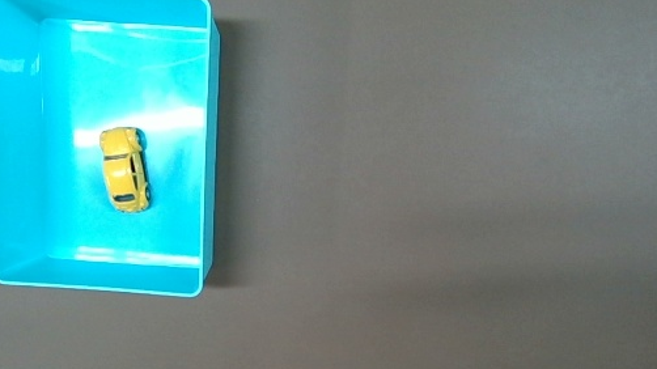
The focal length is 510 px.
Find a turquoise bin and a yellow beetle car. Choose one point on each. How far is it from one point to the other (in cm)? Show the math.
Turquoise bin: at (81, 62), depth ≈ 62.6 cm
Yellow beetle car: at (124, 175), depth ≈ 61.5 cm
Offset in the image plane ≈ 15.5 cm
Depth offset = 62.6 − 61.5 = 1.1 cm
Distance = √(offset in the image plane² + depth offset²) = √(15.5² + 1.1²) = 15.5 cm
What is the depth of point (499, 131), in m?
0.637
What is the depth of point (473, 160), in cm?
64.4
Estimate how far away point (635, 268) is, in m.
0.668
